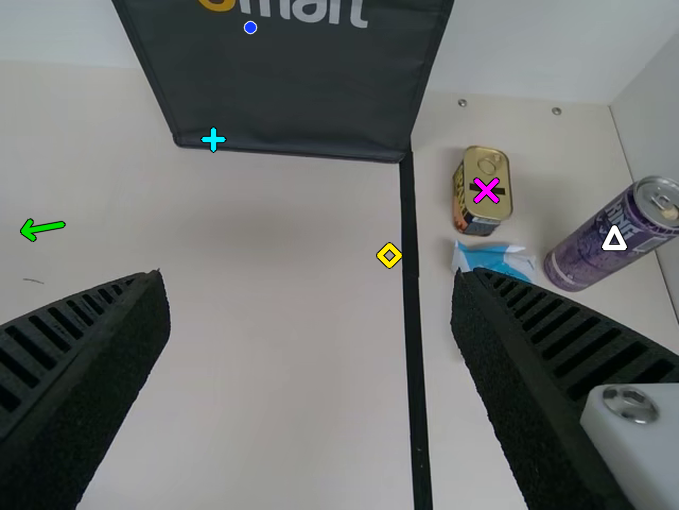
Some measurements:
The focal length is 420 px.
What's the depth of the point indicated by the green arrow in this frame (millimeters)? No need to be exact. 462 millimeters
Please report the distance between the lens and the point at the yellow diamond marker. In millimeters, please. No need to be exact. 482 millimeters
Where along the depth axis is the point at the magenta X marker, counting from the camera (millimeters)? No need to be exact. 473 millimeters
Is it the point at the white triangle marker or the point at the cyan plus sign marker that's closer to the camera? The point at the white triangle marker
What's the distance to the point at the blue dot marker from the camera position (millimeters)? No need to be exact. 376 millimeters
